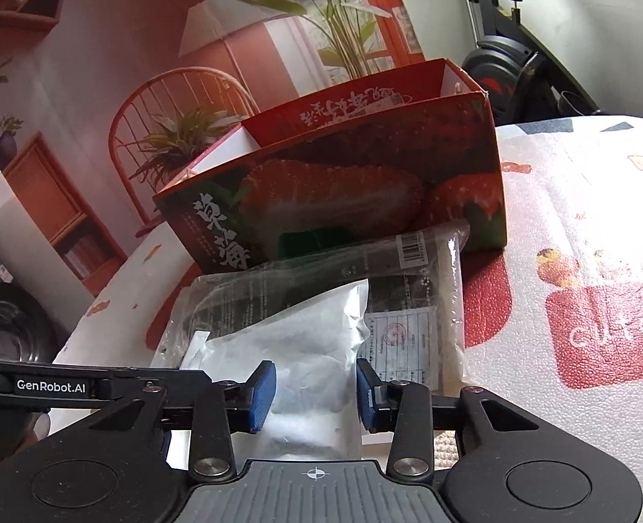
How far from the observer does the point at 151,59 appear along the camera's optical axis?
65.7 cm

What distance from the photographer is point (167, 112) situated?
29.31 inches

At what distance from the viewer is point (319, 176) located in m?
0.250

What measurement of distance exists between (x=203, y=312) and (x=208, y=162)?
0.199 meters

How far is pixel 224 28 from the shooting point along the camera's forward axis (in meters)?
0.670

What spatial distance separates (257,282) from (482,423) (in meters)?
0.218

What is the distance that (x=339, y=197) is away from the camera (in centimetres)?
25.7

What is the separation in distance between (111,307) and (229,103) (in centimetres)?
57.8

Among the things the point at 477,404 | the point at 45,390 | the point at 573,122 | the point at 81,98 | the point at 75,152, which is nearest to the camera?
the point at 477,404

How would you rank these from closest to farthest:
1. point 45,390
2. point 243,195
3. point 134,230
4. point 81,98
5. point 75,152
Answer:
point 45,390 < point 243,195 < point 81,98 < point 75,152 < point 134,230

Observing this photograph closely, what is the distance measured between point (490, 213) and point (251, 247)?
0.212 metres

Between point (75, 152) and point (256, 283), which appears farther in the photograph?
point (75, 152)

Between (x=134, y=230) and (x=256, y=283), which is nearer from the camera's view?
(x=256, y=283)

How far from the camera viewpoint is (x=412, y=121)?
205mm

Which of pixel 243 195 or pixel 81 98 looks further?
pixel 81 98

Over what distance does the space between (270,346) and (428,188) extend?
156 millimetres

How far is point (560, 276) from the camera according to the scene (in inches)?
8.03

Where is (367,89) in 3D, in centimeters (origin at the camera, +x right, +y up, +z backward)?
(5.9, 22.3, -39.7)

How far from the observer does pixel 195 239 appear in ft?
1.070

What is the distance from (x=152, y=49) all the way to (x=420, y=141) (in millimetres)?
791

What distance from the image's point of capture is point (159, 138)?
771 millimetres

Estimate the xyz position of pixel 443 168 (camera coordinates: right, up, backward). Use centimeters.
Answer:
(8.5, 6.6, -22.1)

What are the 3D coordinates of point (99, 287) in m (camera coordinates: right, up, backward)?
(-0.705, -0.068, -0.913)
